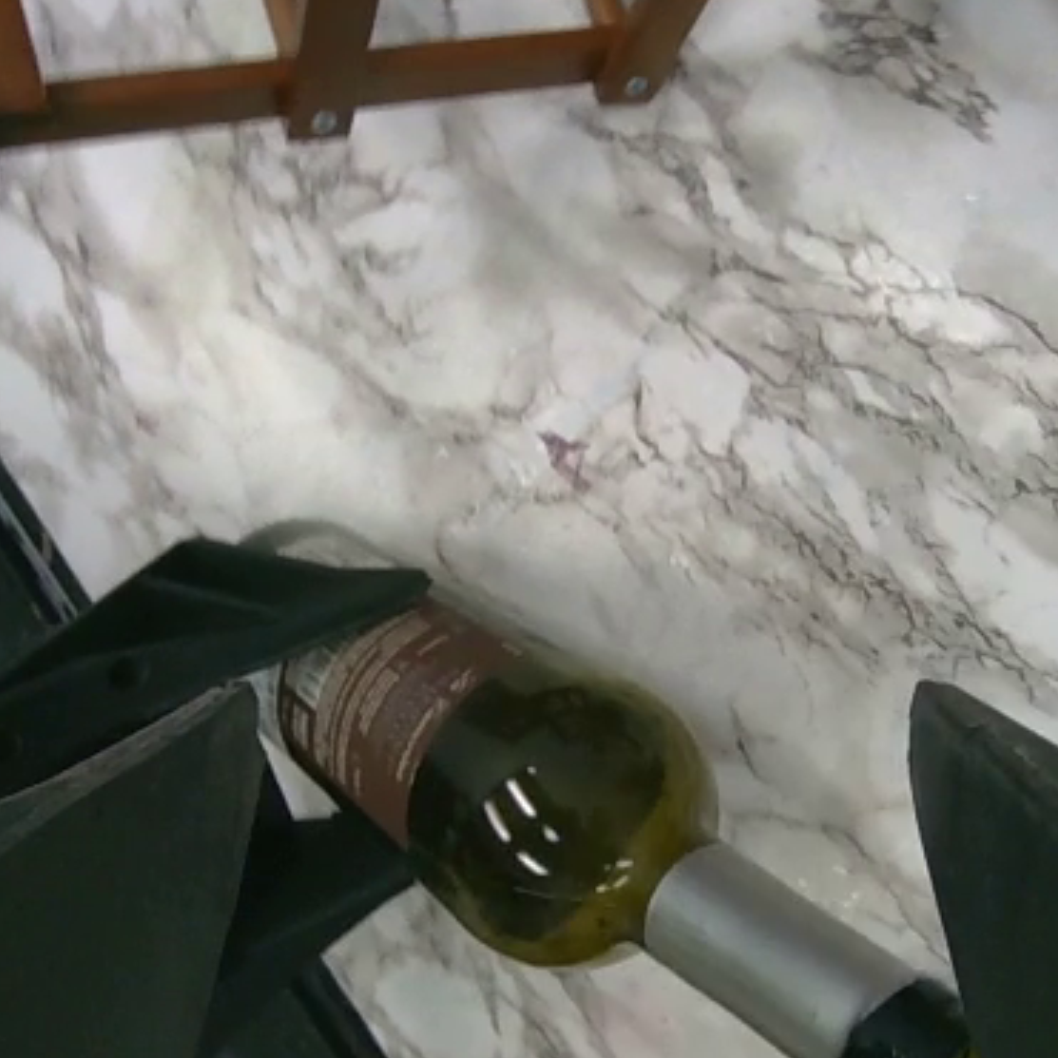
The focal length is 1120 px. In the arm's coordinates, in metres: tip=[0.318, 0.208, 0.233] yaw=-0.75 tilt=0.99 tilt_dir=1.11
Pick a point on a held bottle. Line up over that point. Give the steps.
Held bottle: pixel (534, 797)
Where the gripper would land: (900, 659)
Error right in the picture ≈ -0.054 m
Error up in the picture ≈ -0.026 m
Picture right, in the arm's axes = (cos(yaw), sin(yaw)) = (cos(-0.75), sin(-0.75)) = (0.732, -0.682)
Picture up, in the arm's axes = (-sin(yaw), cos(yaw)) = (0.682, 0.732)
Move = error right × picture right + error up × picture up = -0.054 × (0.732, -0.682) + (-0.026) × (0.682, 0.732) = (-0.057, 0.018) m
Target = tip + move = (0.318, 0.208) + (-0.057, 0.018) = (0.261, 0.226) m
Distance to move = √((-0.057)² + 0.018²) = 0.060 m
Lined up already (within 0.02 m)? 0.060 ≥ 0.02, so no
